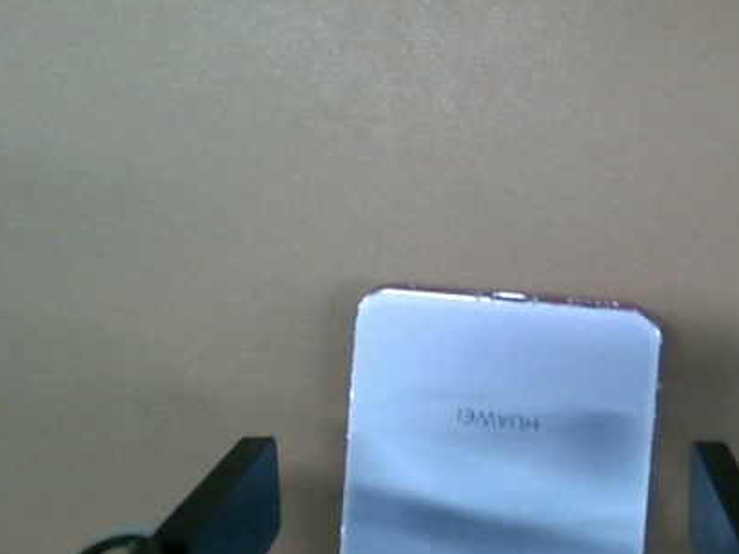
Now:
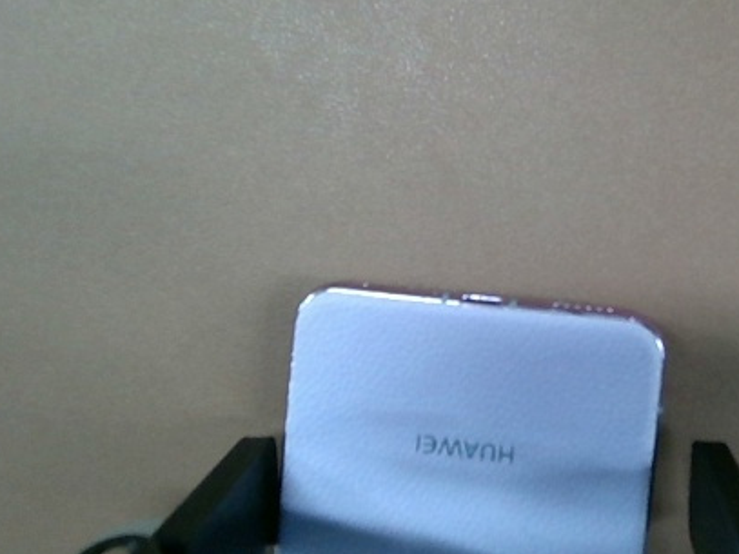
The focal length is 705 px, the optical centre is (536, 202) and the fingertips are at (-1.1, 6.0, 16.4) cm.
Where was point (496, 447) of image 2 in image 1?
[524, 417]
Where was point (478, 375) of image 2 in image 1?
[507, 359]
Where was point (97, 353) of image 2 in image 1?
[188, 346]
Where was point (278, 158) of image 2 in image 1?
[336, 182]
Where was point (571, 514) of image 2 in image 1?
[585, 477]
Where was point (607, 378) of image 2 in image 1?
[614, 360]
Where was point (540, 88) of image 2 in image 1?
[553, 118]
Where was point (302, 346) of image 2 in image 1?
[362, 337]
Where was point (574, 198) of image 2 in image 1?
[584, 210]
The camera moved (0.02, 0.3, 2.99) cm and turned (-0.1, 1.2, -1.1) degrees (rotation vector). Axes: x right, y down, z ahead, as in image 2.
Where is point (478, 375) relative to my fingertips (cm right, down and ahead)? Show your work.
Same point in image 1: (507, 359)
Lens distortion: small
Without the rotation = (507, 359) rotated by (0.1, -1.2, 1.1) degrees = (489, 357)
Parallax in y = 357 - 375 = -18 px
Pixels from centre = 357 - 202 = 155 px
Depth = (focal length * move down - pixels from centre * move ahead) / parallax = (705 * 0.3 - 155 * 2.99) / (-18) = (211.5 - 463.45) / (-18) = -251.95 / (-18) = 14.0 cm
Right of the camera = (x - centre x) * depth / focal length = (478 - 536) * 14.0 / 705 = -1.2 cm
Down from the camera = (y - centre y) * depth / focal length = (375 - 202) * 14.0 / 705 = 3.4 cm
Offset = (right, down, depth) - fingertips = (-1.2, 3.4, 14.0) - (-1.1, 6.0, 16.4) = (-0.1, -2.6, -2.4) cm
Between the fingers? no
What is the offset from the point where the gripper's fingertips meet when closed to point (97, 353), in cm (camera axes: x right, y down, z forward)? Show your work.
Same point in image 1: (188, 346)
Lens distortion: small
Without the rotation = (188, 346) rotated by (0.1, -1.2, 1.1) degrees = (167, 339)
Parallax in x = 167 - 97 = 70 px
Pixels from centre = 167 - 536 = -369 px
Depth = (focal length * move right - pixels from centre * move ahead) / parallax = (705 * 0.02 - (-369) * 2.99) / 70 = (14.1 - (-1103.31)) / 70 = 1117.41 / 70 = 16.0 cm
Right of the camera = (x - centre x) * depth / focal length = (97 - 536) * 16.0 / 705 = -10.0 cm
Down from the camera = (y - centre y) * depth / focal length = (353 - 202) * 16.0 / 705 = 3.4 cm
Offset = (right, down, depth) - fingertips = (-10.0, 3.4, 16.0) - (-1.1, 6.0, 16.4) = (-8.9, -2.6, -0.4) cm
Between the fingers? no
